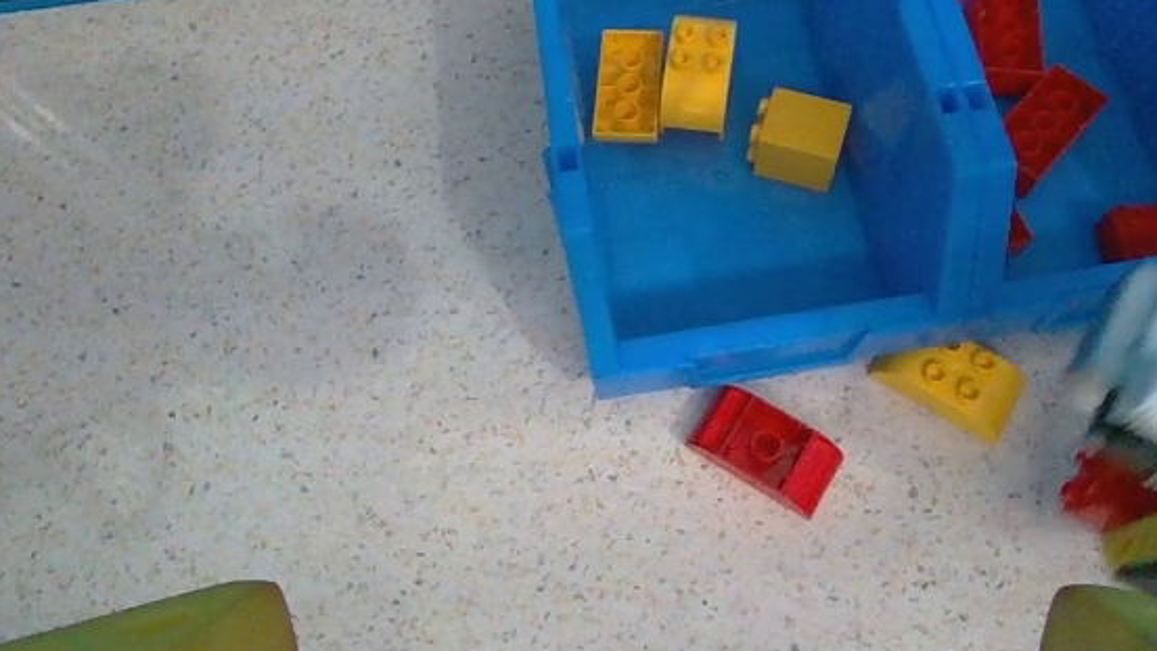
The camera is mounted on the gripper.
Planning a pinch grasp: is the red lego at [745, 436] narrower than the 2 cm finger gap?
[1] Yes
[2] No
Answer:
[2]
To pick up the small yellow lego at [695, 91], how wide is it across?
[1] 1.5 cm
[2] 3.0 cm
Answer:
[2]
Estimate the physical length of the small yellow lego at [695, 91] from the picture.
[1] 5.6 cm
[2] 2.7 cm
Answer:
[1]
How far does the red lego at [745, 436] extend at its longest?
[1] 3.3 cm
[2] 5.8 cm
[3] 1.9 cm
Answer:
[2]
